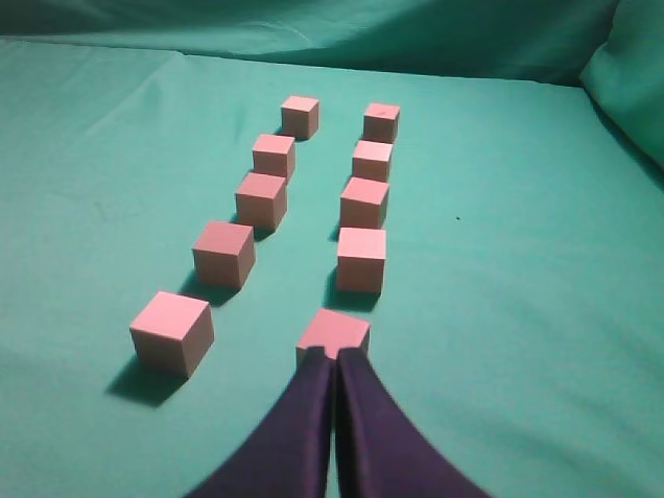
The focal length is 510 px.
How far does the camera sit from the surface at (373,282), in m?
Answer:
Around 0.32 m.
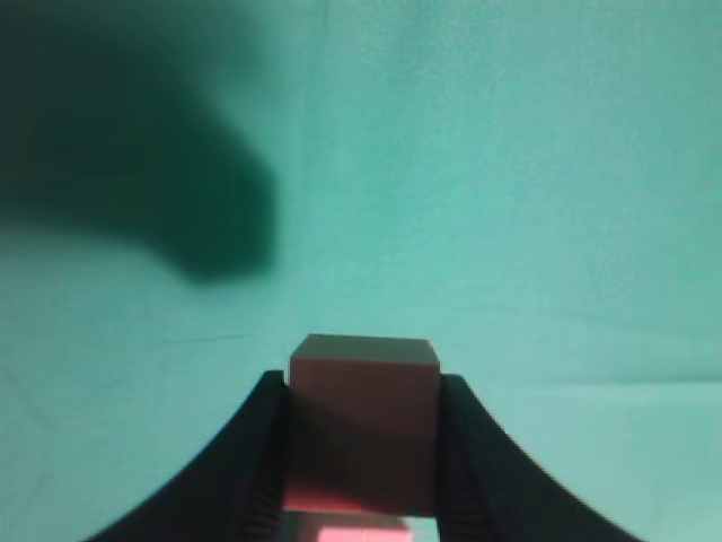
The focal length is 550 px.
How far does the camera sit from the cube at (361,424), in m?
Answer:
Around 0.11 m.
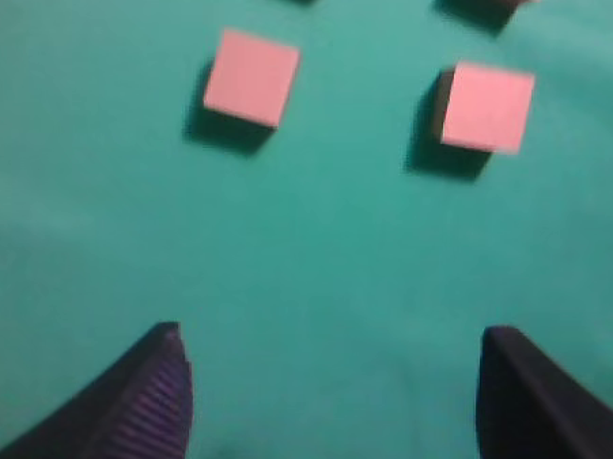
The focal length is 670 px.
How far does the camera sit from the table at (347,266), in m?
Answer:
Around 0.30 m.
